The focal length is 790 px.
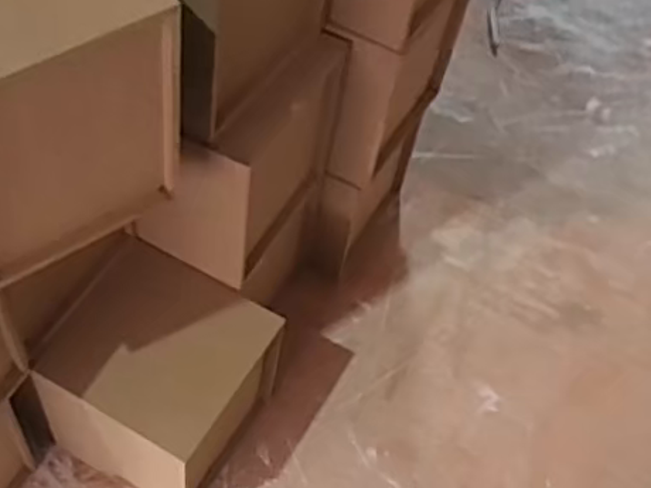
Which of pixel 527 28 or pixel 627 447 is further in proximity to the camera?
pixel 527 28

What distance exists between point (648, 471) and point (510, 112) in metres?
0.346

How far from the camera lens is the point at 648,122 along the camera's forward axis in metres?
0.780

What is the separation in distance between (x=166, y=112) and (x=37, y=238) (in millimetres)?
78

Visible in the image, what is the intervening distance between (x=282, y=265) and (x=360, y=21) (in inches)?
8.06

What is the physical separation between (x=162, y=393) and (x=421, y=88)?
0.927 feet

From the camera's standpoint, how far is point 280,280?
62.1 cm

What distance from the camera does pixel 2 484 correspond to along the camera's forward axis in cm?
48.5

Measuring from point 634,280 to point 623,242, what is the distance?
3.8 centimetres

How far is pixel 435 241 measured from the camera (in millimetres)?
675

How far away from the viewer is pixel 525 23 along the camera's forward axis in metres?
0.850

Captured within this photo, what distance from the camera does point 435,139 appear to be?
2.445 ft

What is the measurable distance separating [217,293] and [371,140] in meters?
0.137

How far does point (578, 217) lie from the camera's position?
2.315 ft

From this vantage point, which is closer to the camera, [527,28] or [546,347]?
[546,347]

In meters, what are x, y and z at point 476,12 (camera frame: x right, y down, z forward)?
(0.140, -0.219, 0.826)

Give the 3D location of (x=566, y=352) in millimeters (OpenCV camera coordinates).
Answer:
(179, 85, 622)

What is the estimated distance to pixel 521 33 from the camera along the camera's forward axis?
84.3cm

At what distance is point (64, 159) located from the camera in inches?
12.53

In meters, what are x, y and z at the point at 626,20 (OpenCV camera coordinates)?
(0.289, -0.214, 0.861)
